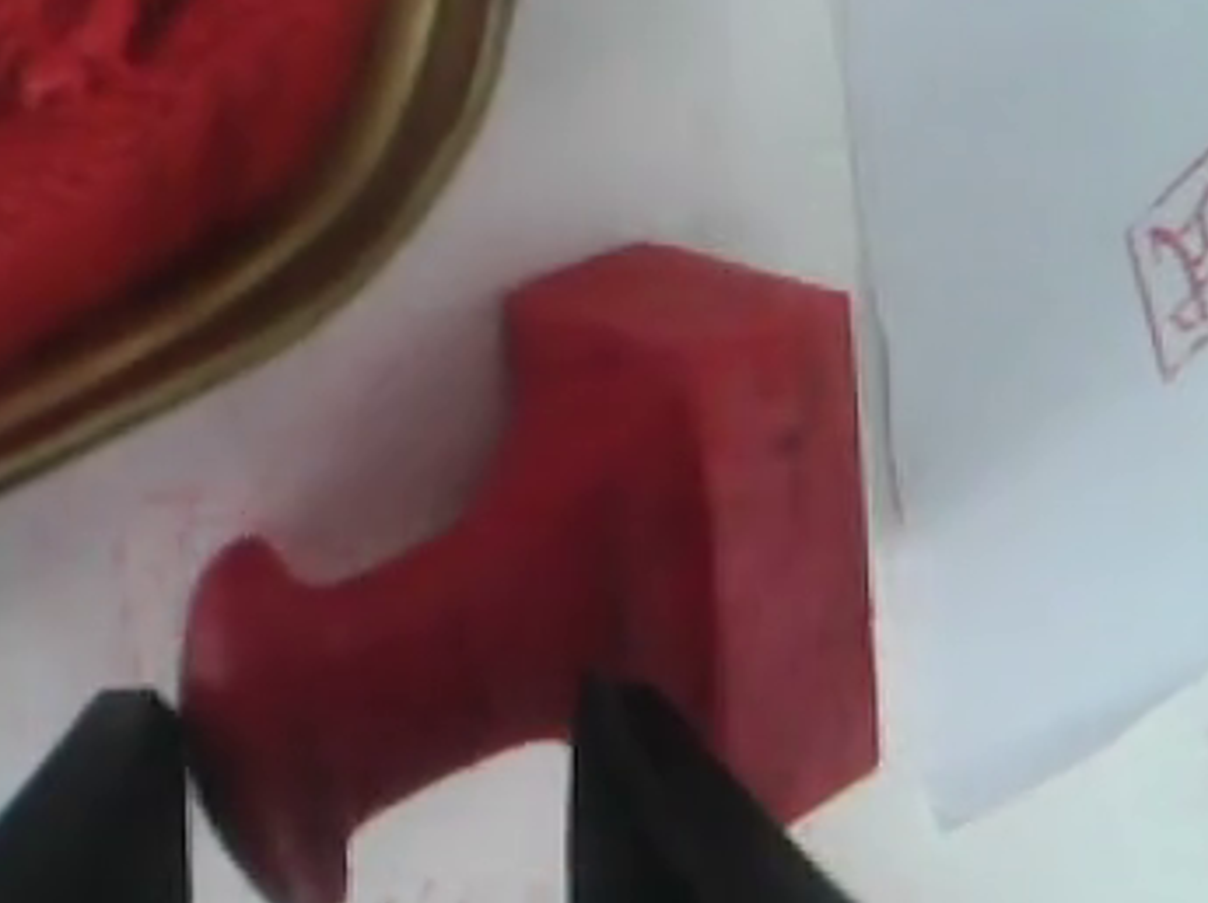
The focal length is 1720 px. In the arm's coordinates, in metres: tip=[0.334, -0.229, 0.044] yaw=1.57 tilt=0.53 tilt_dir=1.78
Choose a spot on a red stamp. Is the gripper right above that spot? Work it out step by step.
Red stamp: at (674, 502)
Going straight down, the gripper lands at: (362, 799)
Offset right in the image ≈ 0.022 m
Offset up in the image ≈ 0.021 m
Image right, in the arm's axes = (cos(yaw), sin(yaw)) = (cos(1.57), sin(1.57)) = (0.001, 1.000)
Image up, in the arm's axes = (-sin(yaw), cos(yaw)) = (-1.000, 0.001)
Move = offset right × image right + offset up × image up = 0.022 × (0.001, 1.000) + 0.021 × (-1.000, 0.001) = (-0.021, 0.022) m
Target = tip + move = (0.334, -0.229) + (-0.021, 0.022) = (0.313, -0.207) m
Length of the move = √((-0.021)² + 0.022²) = 0.030 m
Lined up (within 0.02 m)? 0.030 ≥ 0.02, so no
